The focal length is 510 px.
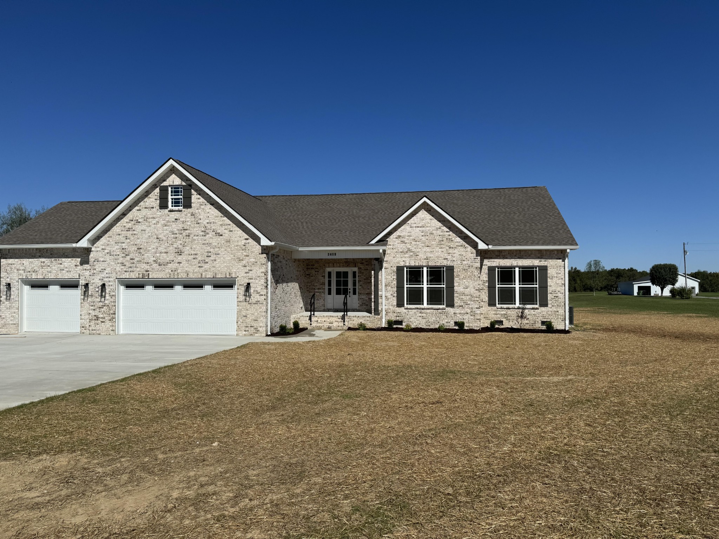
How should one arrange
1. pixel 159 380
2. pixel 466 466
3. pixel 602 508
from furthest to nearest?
pixel 159 380 → pixel 466 466 → pixel 602 508

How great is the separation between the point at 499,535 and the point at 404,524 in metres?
0.80

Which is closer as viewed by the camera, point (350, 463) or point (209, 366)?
point (350, 463)

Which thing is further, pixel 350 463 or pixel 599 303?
pixel 599 303

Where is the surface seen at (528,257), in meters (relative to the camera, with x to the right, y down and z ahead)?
(7.27, -0.52, 21.77)

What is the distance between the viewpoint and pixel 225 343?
17.5 m

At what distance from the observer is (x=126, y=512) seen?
4758mm

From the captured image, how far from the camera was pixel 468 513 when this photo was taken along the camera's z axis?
4625 millimetres

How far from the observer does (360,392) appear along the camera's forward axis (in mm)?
9773

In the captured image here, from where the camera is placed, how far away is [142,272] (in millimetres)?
20562

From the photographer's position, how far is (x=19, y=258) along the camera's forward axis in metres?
21.8

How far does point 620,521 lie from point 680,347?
14.4 metres

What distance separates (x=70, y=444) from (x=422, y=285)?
16493 millimetres

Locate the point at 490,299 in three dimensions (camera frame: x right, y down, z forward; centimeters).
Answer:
(567, 130, 2186)

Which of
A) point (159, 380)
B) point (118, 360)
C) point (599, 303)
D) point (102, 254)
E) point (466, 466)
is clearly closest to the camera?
point (466, 466)

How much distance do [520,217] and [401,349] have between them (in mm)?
11681

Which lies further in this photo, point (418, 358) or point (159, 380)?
point (418, 358)

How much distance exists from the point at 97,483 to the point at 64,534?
3.80ft

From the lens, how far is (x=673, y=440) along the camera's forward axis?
6.68m

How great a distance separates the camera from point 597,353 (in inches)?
586

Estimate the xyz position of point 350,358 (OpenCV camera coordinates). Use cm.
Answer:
(-24, 248, 1409)

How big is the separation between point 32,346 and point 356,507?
53.7 ft

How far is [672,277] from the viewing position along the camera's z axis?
234 ft
